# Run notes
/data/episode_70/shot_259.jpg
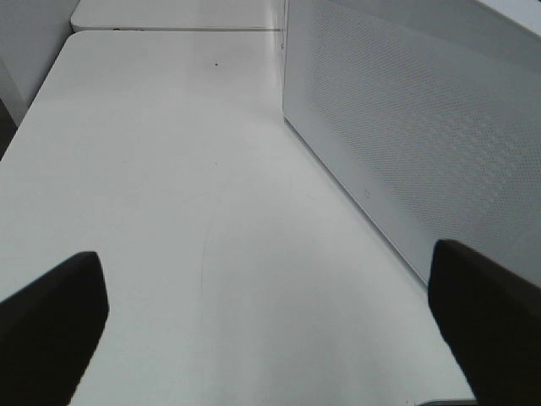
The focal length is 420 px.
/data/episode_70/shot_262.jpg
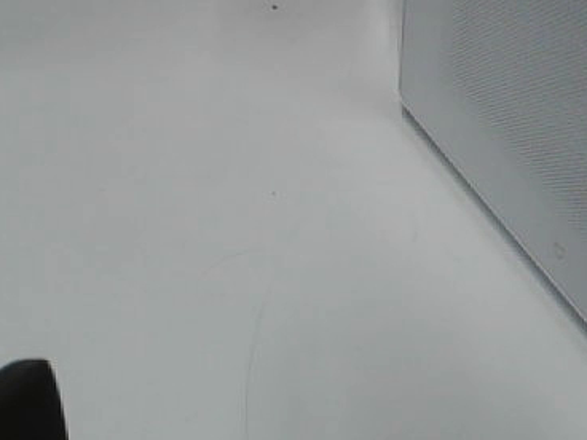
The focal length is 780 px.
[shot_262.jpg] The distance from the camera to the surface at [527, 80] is 39.0 cm.
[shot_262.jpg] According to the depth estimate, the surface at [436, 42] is 46.5 cm from the camera.
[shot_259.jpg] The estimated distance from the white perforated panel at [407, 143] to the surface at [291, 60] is 18.9 cm.
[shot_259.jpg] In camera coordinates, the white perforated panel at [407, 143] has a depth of 34.4 cm.
